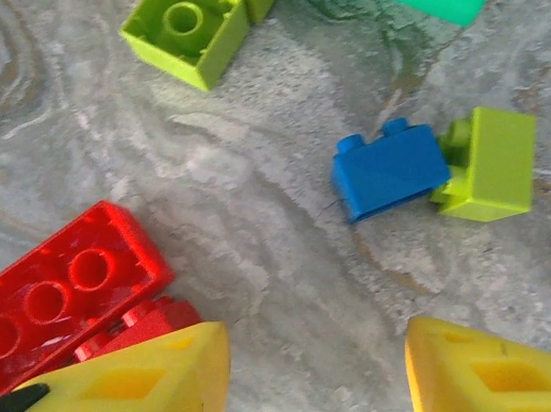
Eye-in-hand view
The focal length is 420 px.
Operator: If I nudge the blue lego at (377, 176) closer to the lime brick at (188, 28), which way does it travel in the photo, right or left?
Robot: left
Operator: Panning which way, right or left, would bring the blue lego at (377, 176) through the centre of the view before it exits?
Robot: right
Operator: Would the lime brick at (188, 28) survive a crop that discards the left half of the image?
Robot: no
